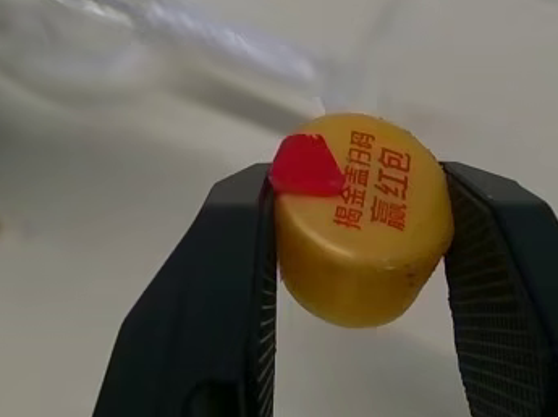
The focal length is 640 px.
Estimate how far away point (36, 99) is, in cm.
23.5
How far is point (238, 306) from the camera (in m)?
0.066
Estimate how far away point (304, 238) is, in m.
0.083
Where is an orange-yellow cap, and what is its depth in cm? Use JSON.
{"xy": [358, 251], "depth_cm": 8.2}
